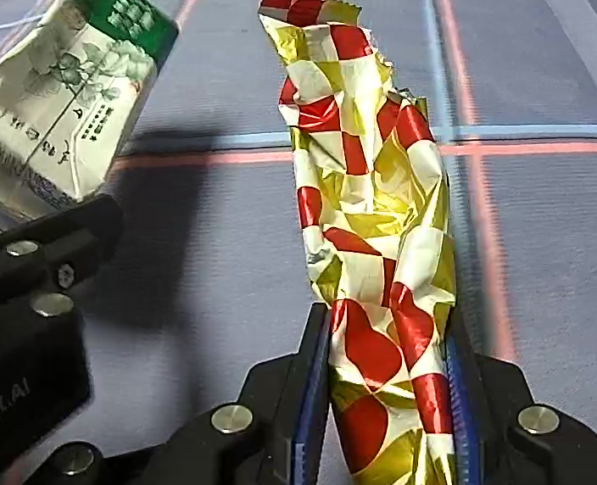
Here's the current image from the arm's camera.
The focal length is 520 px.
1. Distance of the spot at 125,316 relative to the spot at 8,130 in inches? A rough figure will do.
The distance is about 3 in.
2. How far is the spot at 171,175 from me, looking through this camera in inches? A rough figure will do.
That's 9 in.
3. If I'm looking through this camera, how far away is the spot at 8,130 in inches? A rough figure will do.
The depth is 5 in.
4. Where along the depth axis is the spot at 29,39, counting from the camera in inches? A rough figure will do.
Estimated at 6 in.
